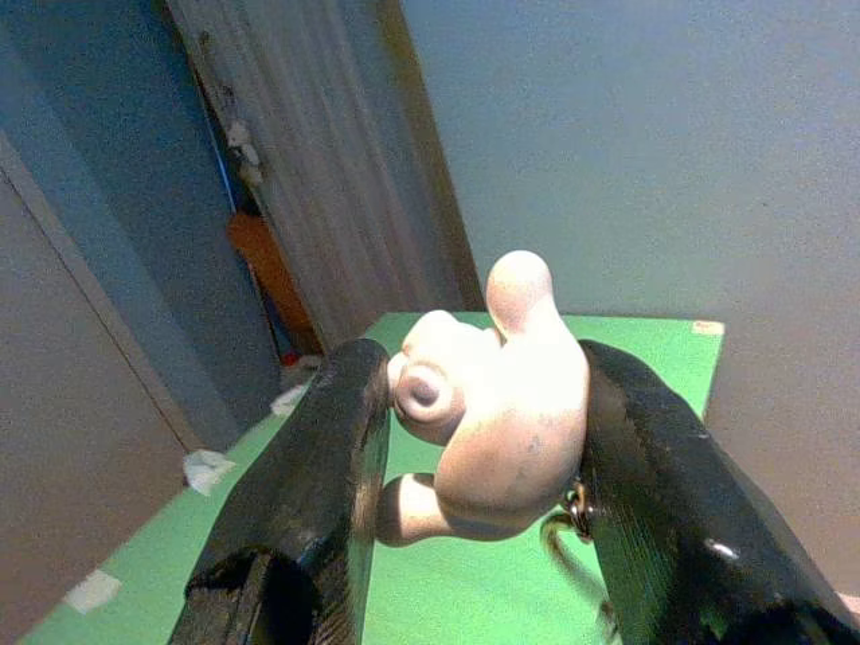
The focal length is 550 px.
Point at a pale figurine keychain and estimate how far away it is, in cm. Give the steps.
Pixel: (497, 395)
Endpoints: (476, 539), (497, 260)
Span in the image = √((497 - 476)² + (539 - 260)²) = 280 px
True span ≈ 4.4 cm
Distance = focal length · true span / span in the image = 550 · 4.4 / 280 = 8.6 cm
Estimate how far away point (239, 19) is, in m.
0.813
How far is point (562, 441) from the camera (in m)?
0.078
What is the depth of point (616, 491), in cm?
7.1
